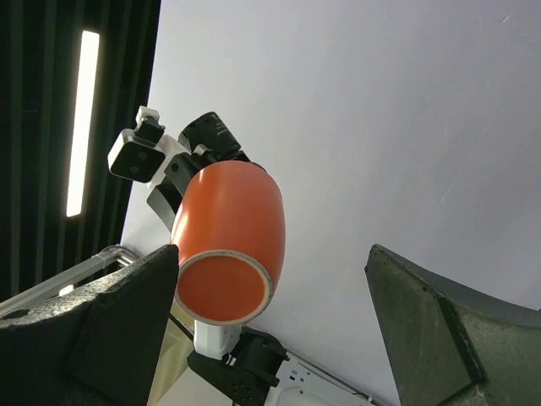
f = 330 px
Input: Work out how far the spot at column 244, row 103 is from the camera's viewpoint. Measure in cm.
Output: approx. 71.2 cm
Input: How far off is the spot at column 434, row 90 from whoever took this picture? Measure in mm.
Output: approx. 576 mm
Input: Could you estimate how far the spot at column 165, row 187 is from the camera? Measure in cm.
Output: approx. 31.5 cm
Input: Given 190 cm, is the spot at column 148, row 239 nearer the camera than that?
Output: yes
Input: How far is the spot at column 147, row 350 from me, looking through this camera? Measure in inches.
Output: approx. 4.5 in
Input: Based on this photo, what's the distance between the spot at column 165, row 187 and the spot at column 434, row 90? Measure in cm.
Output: approx. 50.0 cm
